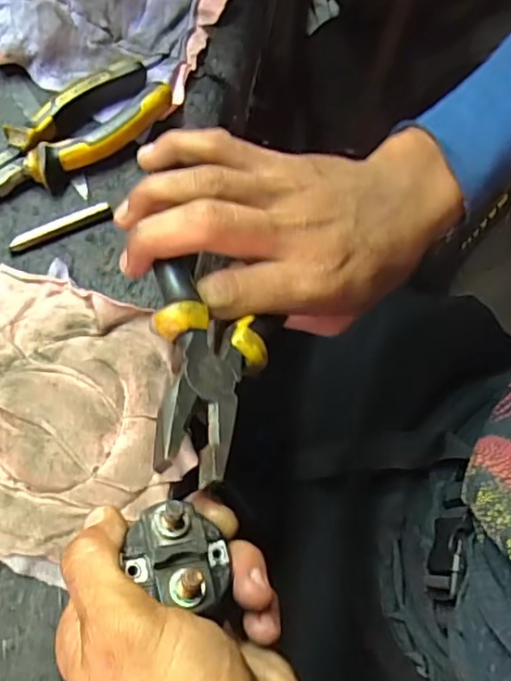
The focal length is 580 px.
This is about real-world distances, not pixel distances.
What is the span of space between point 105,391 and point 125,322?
0.047 metres

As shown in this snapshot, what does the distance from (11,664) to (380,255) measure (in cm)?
26.8

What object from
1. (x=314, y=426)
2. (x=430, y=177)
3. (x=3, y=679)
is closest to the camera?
(x=3, y=679)

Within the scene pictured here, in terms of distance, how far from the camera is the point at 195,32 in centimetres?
42.9

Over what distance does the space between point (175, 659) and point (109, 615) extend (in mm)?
25

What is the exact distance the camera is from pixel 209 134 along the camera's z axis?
0.296m

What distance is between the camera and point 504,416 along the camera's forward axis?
1.439ft

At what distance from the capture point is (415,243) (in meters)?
0.316

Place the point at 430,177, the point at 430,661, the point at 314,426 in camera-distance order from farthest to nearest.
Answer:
the point at 314,426 → the point at 430,661 → the point at 430,177

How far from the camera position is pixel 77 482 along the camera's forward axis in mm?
286

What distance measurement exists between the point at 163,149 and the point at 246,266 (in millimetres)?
74

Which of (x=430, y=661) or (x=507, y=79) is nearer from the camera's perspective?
(x=507, y=79)

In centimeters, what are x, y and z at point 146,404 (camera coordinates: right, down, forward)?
(-6.0, 3.6, 30.4)

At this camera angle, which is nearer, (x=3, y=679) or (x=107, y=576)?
(x=107, y=576)

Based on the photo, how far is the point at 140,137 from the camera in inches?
15.17

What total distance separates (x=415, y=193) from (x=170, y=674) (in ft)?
0.835

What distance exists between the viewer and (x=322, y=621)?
463 mm

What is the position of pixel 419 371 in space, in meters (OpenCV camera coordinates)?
(0.145, 0.032, 0.554)

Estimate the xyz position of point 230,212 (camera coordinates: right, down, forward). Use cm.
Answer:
(-1.3, -5.4, 26.3)

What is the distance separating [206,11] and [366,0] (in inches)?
34.67

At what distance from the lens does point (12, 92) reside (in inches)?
15.76

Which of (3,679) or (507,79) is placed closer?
(3,679)

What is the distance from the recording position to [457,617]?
1.209 feet
